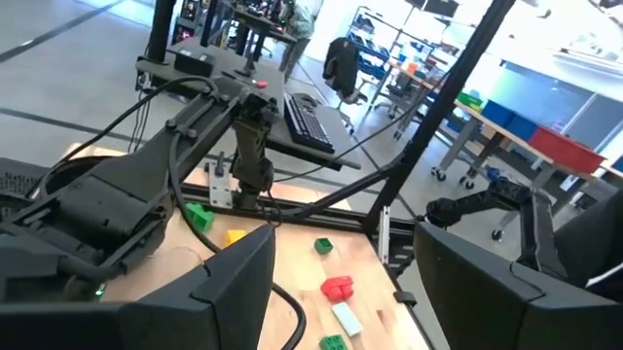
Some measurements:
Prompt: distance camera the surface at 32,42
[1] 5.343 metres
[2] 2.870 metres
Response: 2

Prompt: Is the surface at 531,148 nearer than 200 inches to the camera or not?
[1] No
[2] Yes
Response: 2

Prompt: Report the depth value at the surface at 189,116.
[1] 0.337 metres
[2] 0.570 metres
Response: 1

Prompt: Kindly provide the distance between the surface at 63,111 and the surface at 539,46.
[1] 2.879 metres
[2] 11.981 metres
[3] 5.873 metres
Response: 3

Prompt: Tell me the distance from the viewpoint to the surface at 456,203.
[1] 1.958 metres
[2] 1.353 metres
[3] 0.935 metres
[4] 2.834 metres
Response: 3

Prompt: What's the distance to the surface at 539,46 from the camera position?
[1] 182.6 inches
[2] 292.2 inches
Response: 1

